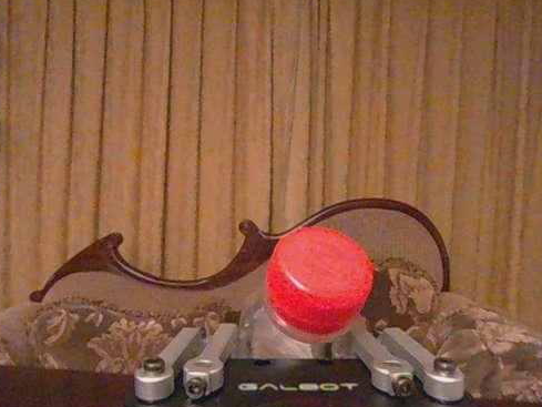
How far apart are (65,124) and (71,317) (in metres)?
1.225

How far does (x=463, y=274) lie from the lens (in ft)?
7.437

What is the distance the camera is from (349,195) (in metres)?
2.247

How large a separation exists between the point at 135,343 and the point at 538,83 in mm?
2260

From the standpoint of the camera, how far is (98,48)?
2.294 meters

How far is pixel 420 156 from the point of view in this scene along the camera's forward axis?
7.416 ft

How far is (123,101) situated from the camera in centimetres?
228.8

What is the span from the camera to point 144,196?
2295mm

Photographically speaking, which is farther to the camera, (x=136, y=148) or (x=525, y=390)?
(x=136, y=148)

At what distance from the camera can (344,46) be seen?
2271mm

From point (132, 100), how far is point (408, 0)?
1518 mm

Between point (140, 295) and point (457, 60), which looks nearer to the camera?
point (140, 295)

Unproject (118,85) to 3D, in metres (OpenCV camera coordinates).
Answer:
(-0.806, -0.618, 2.289)

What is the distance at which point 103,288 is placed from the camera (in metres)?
1.695

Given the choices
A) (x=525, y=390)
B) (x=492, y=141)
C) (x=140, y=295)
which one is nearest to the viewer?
(x=525, y=390)

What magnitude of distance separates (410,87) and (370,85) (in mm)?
204

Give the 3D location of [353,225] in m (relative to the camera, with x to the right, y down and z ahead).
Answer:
(0.320, 0.088, 1.703)
